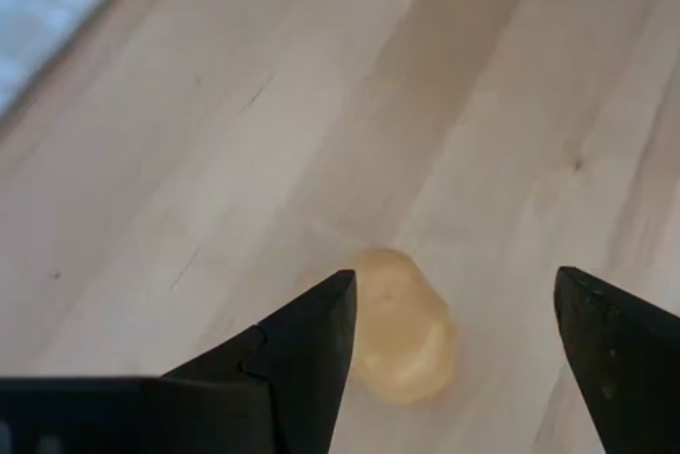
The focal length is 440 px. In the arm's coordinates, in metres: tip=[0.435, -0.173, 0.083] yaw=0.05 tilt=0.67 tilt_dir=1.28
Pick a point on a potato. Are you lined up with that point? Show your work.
Potato: pixel (400, 324)
Where the gripper would land, going straight down: (402, 304)
Error right in the picture ≈ 0.000 m
Error up in the picture ≈ -0.007 m
Picture right, in the arm's axes = (cos(yaw), sin(yaw)) = (cos(0.05), sin(0.05)) = (0.999, 0.050)
Picture up, in the arm's axes = (-sin(yaw), cos(yaw)) = (-0.050, 0.999)
Move = error right * picture right + error up * picture up = 0.000 * (0.999, 0.050) + (-0.007) * (-0.050, 0.999) = (0.000, -0.007) m
New position = tip + move = (0.435, -0.173) + (0.000, -0.007) = (0.435, -0.180) m
Distance to move = sqrt(0.000^2 + (-0.007)^2) = 0.007 m
Lined up (within 0.02 m)? 0.007 < 0.02, so yes
